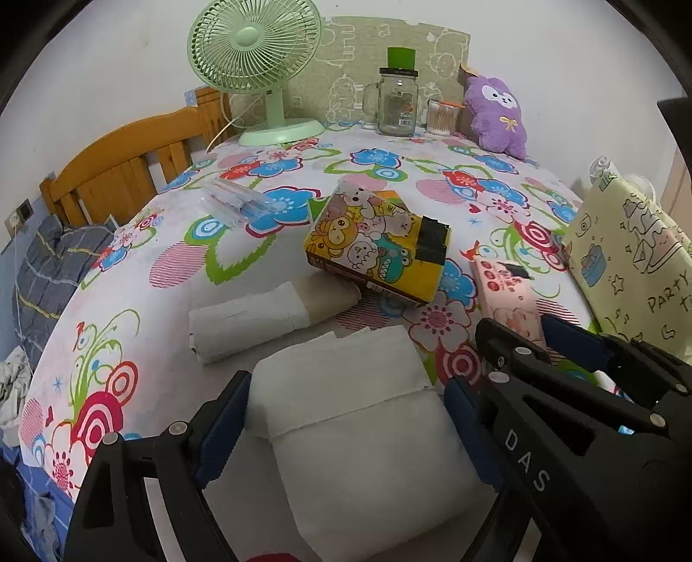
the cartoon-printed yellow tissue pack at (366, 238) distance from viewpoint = 138 mm.
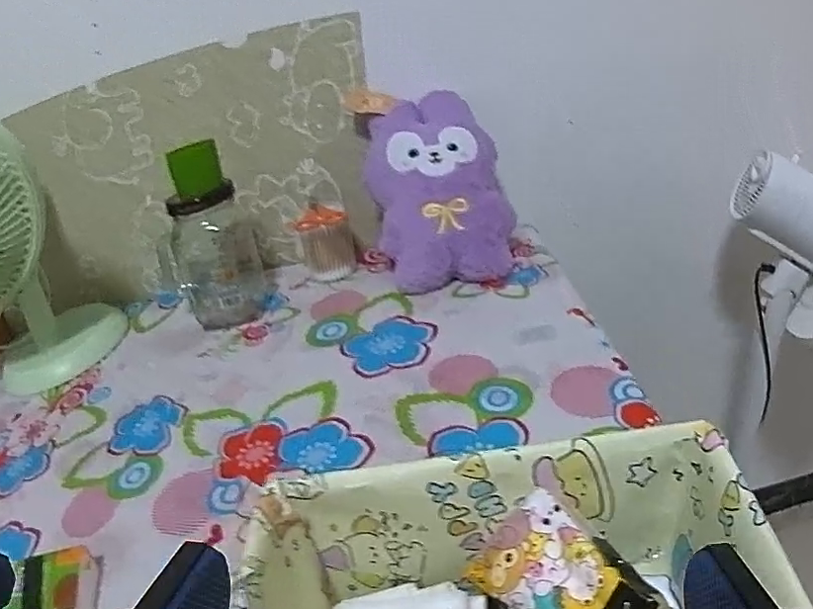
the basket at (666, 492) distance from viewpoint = 257 mm.
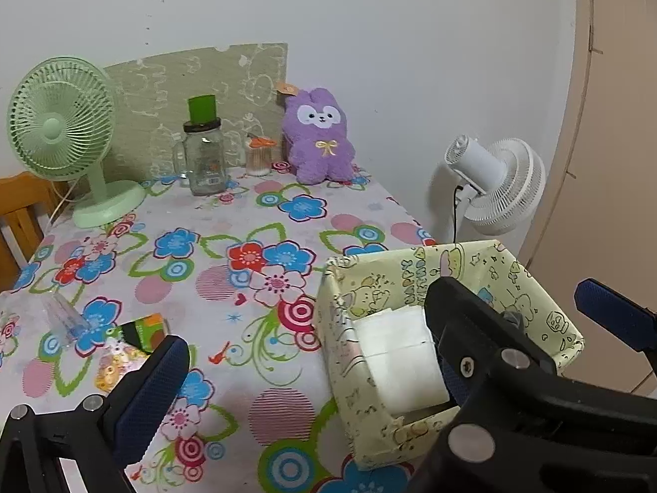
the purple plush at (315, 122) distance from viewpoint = 571 mm.
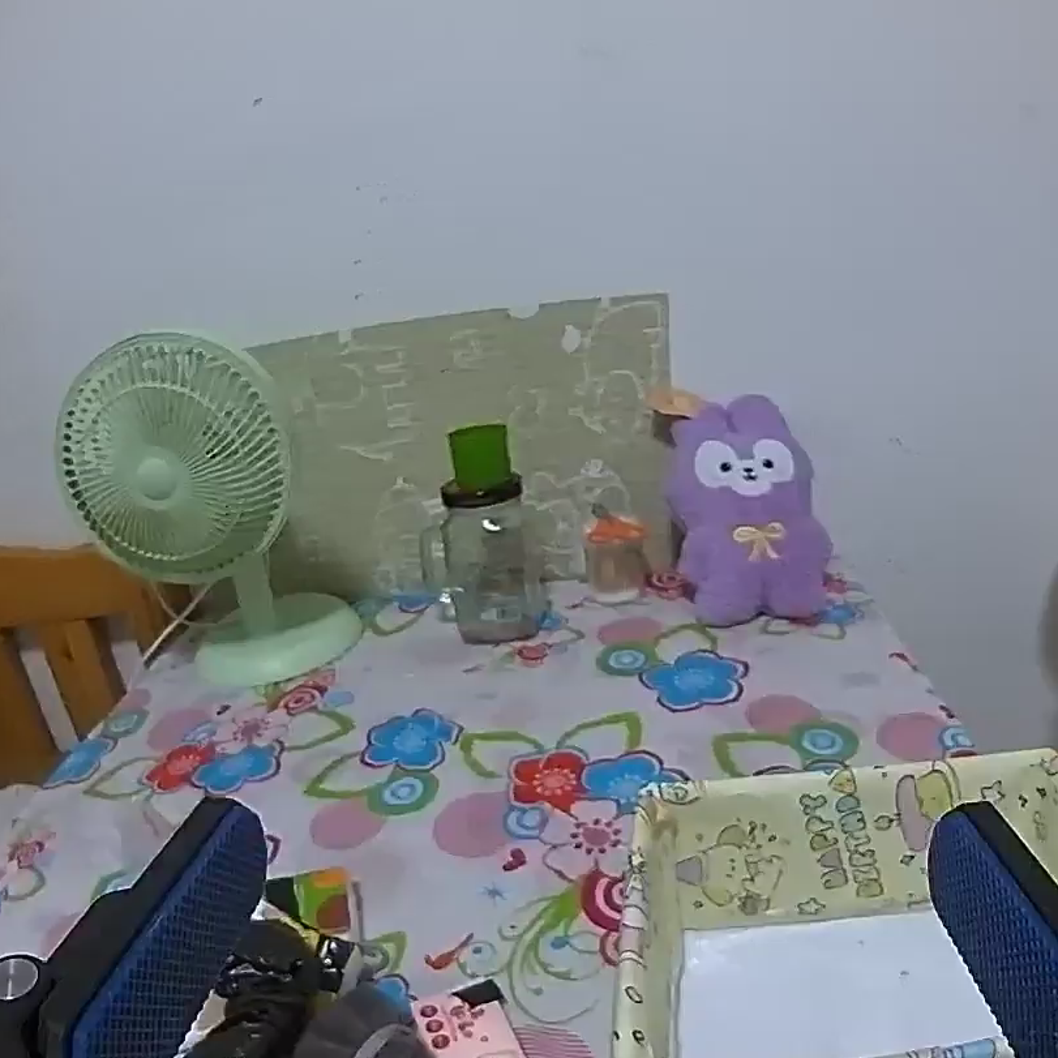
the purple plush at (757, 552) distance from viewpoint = 678 mm.
